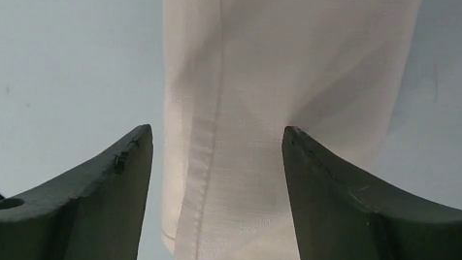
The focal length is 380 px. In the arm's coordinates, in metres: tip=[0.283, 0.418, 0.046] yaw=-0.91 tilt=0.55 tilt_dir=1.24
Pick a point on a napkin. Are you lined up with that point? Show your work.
Napkin: pixel (293, 1)
Going straight down, the gripper lands at: (232, 109)
Offset right in the picture ≈ 0.022 m
Offset up in the picture ≈ 0.048 m
Picture right, in the arm's axes = (cos(yaw), sin(yaw)) = (cos(-0.91), sin(-0.91)) = (0.614, -0.790)
Picture up, in the arm's axes = (-sin(yaw), cos(yaw)) = (0.790, 0.614)
Move = offset right * picture right + offset up * picture up = 0.022 * (0.614, -0.790) + 0.048 * (0.790, 0.614) = (0.051, 0.012) m
Target = tip + move = (0.283, 0.418) + (0.051, 0.012) = (0.334, 0.430) m
Length of the move = sqrt(0.051^2 + 0.012^2) = 0.052 m
Lined up (within 0.02 m)? 0.052 >= 0.02, so no
